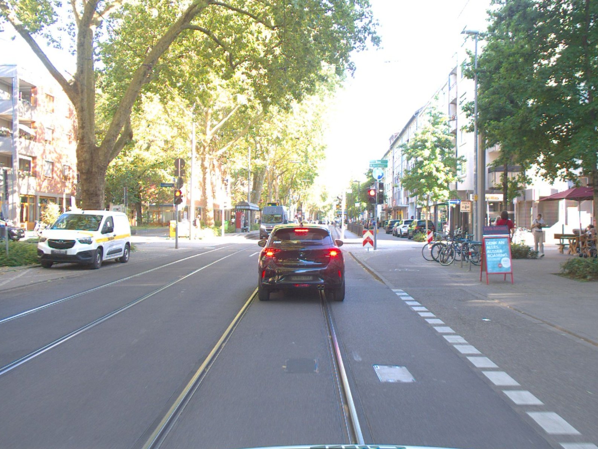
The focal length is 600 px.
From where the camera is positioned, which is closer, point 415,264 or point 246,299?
point 246,299

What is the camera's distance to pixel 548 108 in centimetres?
1550

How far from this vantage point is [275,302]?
447 inches

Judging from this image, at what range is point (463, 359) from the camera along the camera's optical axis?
22.4ft

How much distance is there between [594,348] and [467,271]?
10.0 meters

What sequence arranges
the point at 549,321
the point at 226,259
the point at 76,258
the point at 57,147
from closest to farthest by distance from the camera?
the point at 549,321 < the point at 76,258 < the point at 226,259 < the point at 57,147

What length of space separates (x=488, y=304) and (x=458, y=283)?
349 centimetres

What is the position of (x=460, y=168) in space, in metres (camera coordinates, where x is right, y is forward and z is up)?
(12.54, 46.24, 4.12)

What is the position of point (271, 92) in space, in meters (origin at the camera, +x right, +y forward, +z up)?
(-1.32, 29.77, 6.18)

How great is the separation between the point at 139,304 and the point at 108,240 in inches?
390

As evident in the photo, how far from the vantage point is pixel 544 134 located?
1666 cm

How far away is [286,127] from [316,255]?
141ft

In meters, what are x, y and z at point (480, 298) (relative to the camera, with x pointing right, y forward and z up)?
(3.73, 12.23, -1.43)

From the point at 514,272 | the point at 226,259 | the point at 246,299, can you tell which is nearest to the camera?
the point at 246,299

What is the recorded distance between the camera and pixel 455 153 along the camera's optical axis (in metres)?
53.8

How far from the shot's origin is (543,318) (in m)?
9.77

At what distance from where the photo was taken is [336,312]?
34.1 ft

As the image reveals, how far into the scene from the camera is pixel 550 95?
52.9ft

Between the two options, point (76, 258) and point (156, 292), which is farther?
point (76, 258)

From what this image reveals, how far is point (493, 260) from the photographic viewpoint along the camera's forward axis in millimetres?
14973

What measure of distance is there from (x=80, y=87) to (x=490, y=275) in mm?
17628

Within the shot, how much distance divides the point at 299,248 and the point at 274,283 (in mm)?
761

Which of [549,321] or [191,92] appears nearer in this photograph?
[549,321]
